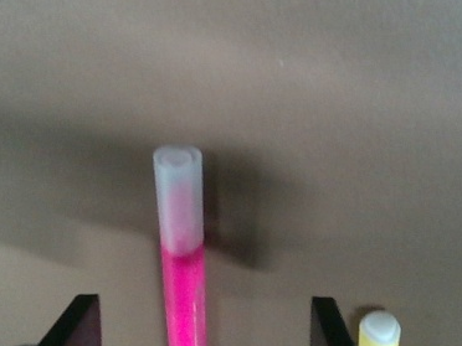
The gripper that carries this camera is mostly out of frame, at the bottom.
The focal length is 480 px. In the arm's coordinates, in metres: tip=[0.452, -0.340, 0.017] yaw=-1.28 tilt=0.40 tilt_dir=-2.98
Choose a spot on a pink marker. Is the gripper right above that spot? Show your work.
Pink marker: pixel (183, 280)
Spot straight below the gripper: (210, 286)
Offset right in the picture ≈ -0.009 m
Offset up in the picture ≈ 0.010 m
Picture right, in the arm's axes = (cos(yaw), sin(yaw)) = (cos(-1.28), sin(-1.28)) = (0.287, -0.958)
Picture up, in the arm's axes = (-sin(yaw), cos(yaw)) = (0.958, 0.287)
Move = offset right * picture right + offset up * picture up = -0.009 * (0.287, -0.958) + 0.010 * (0.958, 0.287) = (0.007, 0.011) m
Goal = tip + move = (0.452, -0.340) + (0.007, 0.011) = (0.459, -0.329) m
Length of the move = sqrt(0.007^2 + 0.011^2) = 0.013 m
Lined up (within 0.02 m)? 0.013 < 0.02, so yes
